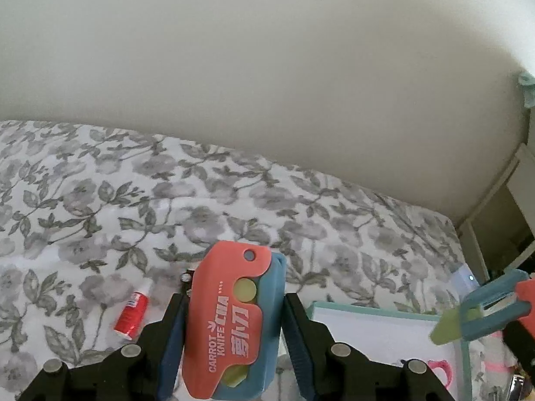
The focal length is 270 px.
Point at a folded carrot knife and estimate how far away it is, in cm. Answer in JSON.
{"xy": [231, 325], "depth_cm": 10.5}
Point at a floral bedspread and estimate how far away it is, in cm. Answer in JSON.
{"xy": [38, 238], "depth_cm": 31.5}
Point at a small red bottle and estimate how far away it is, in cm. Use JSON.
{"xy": [132, 316], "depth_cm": 26.1}
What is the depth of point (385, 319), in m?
0.305
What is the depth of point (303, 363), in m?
0.083
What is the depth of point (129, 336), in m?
0.249
